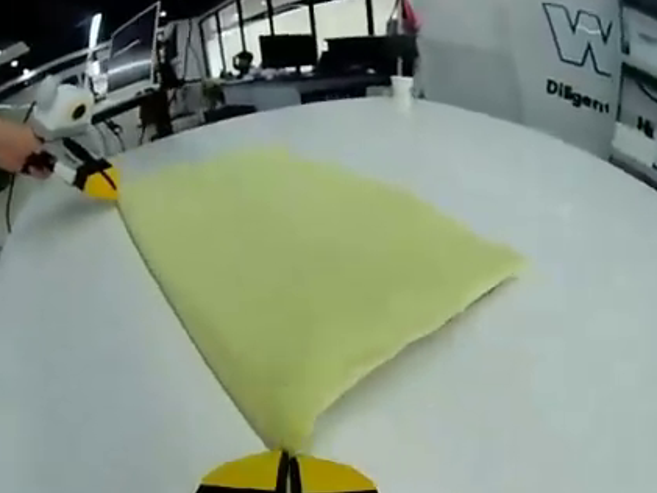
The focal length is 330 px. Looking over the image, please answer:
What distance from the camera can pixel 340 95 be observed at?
90.23 inches

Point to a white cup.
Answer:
[398, 89]

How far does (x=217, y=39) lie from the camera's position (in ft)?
16.858

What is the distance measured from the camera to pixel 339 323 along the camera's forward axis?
16.6 centimetres

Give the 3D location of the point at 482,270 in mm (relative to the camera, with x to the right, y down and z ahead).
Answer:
(104, 13, 205)

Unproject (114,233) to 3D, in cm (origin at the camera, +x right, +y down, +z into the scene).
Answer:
(-20.9, -2.1, 27.9)

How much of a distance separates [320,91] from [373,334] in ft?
7.735

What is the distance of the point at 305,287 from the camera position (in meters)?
0.193

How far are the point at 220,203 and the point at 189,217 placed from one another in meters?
0.035

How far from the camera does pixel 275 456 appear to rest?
0.087 m

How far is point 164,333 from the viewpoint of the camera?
0.544 ft

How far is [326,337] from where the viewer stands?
15.8 cm

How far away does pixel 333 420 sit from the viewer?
124mm

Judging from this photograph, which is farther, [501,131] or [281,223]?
[501,131]

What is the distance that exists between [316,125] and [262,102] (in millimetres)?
2120

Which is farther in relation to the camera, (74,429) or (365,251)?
(365,251)

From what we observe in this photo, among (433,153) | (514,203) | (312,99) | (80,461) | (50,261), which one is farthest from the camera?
(312,99)

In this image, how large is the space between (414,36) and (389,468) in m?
2.806
